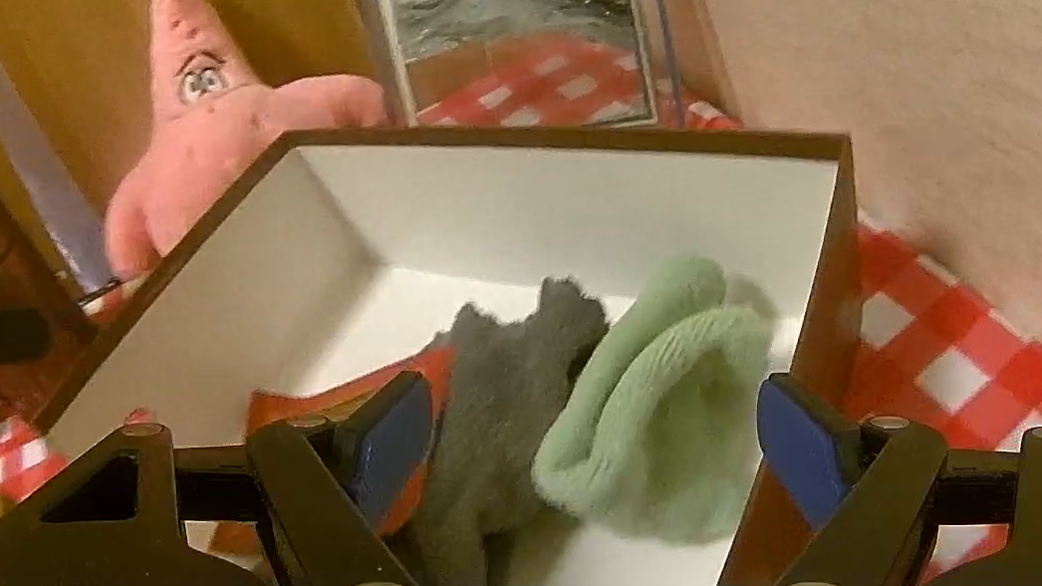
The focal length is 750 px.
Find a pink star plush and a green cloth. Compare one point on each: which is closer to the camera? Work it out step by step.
Pink star plush: pixel (198, 117), depth ≈ 46.7 cm
Green cloth: pixel (666, 396), depth ≈ 26.7 cm
Compare the depths: 26.7 < 46.7
Closer: green cloth
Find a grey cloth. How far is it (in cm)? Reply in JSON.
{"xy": [512, 366], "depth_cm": 34.3}
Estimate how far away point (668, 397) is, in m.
0.268
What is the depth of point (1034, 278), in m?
0.303
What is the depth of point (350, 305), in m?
0.481
